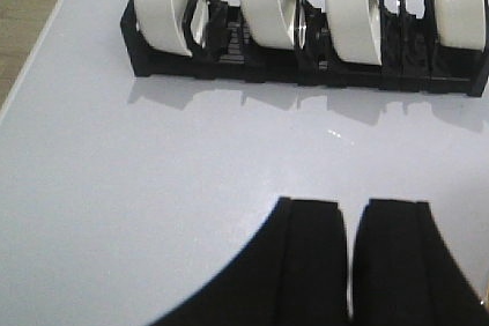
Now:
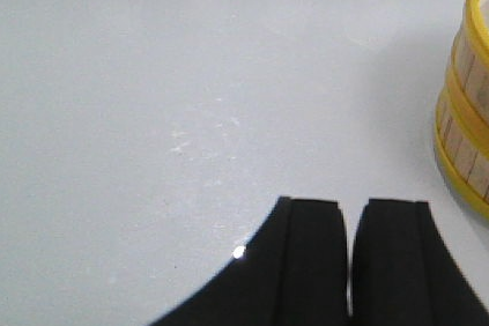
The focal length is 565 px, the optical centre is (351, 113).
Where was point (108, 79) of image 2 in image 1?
[181, 227]
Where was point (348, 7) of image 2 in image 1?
[407, 143]
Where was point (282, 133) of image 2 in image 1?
hidden
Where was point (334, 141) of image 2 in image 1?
hidden
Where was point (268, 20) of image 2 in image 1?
[330, 157]
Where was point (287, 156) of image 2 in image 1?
out of view
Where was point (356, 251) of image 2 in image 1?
on the gripper
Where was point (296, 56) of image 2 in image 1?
[355, 203]
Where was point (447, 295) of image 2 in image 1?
on the gripper
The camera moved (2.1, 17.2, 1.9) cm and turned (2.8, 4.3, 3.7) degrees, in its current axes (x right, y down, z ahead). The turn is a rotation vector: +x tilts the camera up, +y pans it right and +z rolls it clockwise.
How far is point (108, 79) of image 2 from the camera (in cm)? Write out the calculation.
Same point in image 1: (181, 227)
Lens distortion: small
With the camera's turn undone = (181, 227) rotated by (-2.8, -4.3, -3.7) degrees = (140, 272)
Shift in y = 272 − 79 = 193 px
Pixels from centre = 272 − 113 = 159 px
Depth = (focal length × move down − pixels from centre × move ahead) ÷ shift = (565 × 17.2 − 159 × 1.9) ÷ 193 = (9718 − 302.1) ÷ 193 = 9415.9 ÷ 193 = 48.8 cm
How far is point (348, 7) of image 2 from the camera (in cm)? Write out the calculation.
Same point in image 1: (407, 143)
Lens distortion: small
With the camera's turn undone = (407, 143) rotated by (-2.8, -4.3, -3.7) degrees = (367, 168)
Shift in y = 168 − 7 = 161 px
Pixels from centre = 168 − 113 = 55 px
Depth = (focal length × move down − pixels from centre × move ahead) ÷ shift = (565 × 17.2 − 55 × 1.9) ÷ 161 = (9718 − 104.5) ÷ 161 = 9613.5 ÷ 161 = 59.7 cm
